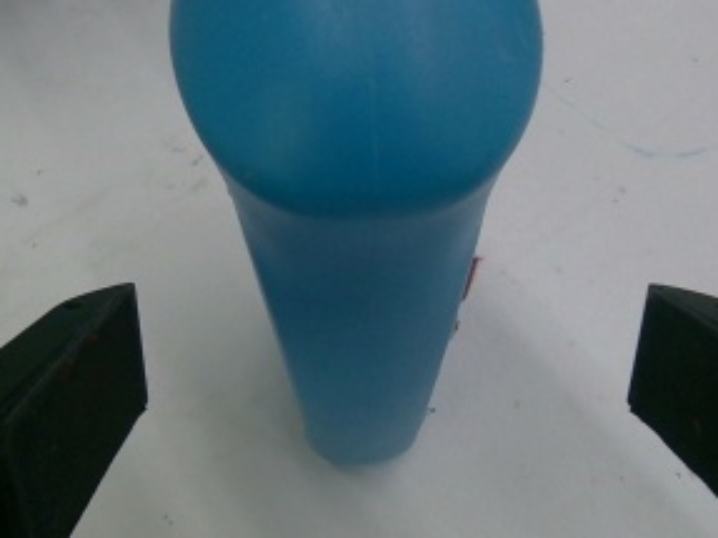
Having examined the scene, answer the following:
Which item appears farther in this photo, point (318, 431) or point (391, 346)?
point (318, 431)

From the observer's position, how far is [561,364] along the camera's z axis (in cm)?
21.9

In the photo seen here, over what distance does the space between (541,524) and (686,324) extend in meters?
0.131

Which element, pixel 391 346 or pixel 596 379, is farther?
pixel 596 379

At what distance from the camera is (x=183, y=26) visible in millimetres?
67

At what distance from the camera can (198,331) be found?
0.226 metres

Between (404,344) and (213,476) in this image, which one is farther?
(213,476)

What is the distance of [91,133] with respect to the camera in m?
0.284

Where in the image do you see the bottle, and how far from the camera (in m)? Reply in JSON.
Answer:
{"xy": [356, 226], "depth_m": 0.069}

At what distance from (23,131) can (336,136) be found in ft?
0.954

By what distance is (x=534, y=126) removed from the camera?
285 mm

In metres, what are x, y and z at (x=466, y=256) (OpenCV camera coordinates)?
(0.018, -0.002, 0.093)

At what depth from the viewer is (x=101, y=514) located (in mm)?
189

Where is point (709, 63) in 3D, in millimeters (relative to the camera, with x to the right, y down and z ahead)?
(193, -113, 308)

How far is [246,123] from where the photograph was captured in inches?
2.51

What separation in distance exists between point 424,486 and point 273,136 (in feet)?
0.541

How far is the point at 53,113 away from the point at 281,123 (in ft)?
0.939

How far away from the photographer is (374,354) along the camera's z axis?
106 millimetres
